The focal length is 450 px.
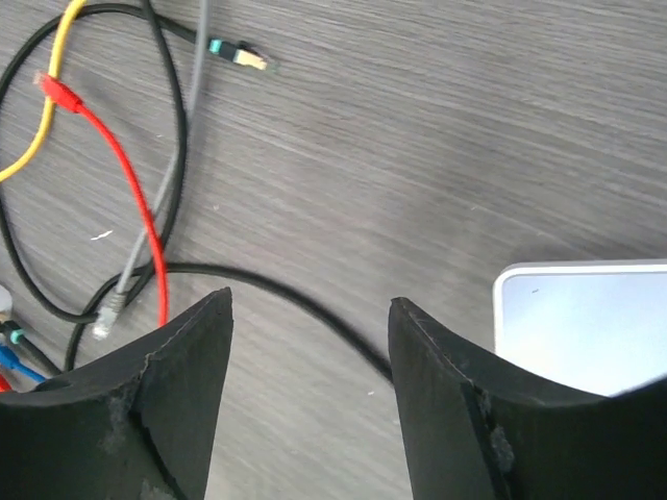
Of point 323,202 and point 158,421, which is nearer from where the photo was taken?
point 158,421

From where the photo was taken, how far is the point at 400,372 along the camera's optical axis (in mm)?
120

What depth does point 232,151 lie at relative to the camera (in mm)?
291

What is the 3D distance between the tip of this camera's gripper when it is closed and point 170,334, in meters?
0.06

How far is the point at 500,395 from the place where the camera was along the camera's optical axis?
0.07 m

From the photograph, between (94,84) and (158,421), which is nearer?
(158,421)

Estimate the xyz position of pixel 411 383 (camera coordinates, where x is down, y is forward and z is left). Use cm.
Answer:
(3.2, 10.9, -1.9)

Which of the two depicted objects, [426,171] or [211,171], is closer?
[426,171]

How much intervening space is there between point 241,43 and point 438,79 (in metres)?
0.12

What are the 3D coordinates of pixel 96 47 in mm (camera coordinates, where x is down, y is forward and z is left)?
(-152, 329, 178)

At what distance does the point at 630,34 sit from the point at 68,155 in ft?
1.23

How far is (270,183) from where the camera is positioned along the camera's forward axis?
0.28m

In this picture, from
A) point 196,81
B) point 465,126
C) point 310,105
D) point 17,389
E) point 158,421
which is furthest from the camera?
point 17,389

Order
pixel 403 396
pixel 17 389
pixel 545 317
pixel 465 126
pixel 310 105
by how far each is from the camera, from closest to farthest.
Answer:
1. pixel 403 396
2. pixel 545 317
3. pixel 465 126
4. pixel 310 105
5. pixel 17 389

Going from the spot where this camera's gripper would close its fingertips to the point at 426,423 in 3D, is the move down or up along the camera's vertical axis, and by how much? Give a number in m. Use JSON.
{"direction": "down", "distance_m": 0.019}

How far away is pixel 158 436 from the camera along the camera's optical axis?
0.08m

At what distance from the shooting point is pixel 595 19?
0.689ft

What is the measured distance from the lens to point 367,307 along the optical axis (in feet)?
0.87

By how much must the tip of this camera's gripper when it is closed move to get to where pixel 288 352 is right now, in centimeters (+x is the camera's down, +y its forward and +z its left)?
(4.9, 13.9, 2.0)

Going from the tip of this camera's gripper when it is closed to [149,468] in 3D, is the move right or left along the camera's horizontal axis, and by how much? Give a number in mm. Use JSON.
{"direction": "left", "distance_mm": 22}

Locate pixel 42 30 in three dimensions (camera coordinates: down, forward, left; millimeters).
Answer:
(-174, 344, 231)

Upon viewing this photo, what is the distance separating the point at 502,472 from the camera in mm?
62

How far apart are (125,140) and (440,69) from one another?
22.8 centimetres

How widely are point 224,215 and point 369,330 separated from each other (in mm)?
121

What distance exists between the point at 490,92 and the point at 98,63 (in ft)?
0.92

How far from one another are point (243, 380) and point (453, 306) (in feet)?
0.49

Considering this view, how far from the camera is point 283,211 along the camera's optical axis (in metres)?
0.28
